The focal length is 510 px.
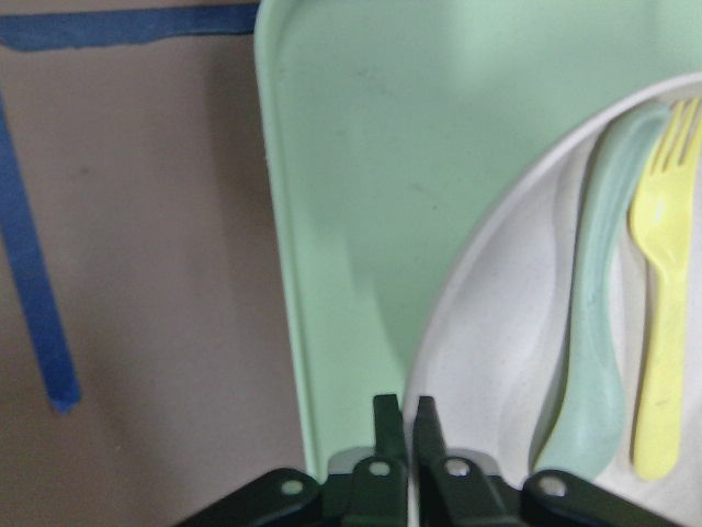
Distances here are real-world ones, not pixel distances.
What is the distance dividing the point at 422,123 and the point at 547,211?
0.059m

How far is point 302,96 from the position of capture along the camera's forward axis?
183 millimetres

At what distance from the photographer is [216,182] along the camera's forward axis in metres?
0.195

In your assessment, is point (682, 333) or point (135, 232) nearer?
point (135, 232)

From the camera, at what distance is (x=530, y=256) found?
0.190 meters

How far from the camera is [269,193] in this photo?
7.92 inches

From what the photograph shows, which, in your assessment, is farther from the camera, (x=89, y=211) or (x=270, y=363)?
(x=270, y=363)

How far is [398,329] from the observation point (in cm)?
21.7

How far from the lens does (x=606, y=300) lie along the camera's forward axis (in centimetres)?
20.6

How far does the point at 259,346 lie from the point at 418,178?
9.6 centimetres

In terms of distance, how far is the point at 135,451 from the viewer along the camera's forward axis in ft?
0.681

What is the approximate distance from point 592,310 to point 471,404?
6.2 cm

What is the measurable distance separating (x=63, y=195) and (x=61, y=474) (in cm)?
11.0

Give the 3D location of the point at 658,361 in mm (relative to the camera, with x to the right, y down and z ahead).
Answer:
(132, 43, 221)

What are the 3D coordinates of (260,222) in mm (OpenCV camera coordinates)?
(-38, -16, 204)

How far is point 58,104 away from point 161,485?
15.5 cm

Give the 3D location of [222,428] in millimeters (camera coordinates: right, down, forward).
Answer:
(-57, 71, 217)

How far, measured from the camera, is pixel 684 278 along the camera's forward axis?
0.212 meters

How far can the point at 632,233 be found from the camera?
0.200 metres

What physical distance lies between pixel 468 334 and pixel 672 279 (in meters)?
0.096

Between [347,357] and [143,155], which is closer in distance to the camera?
[143,155]
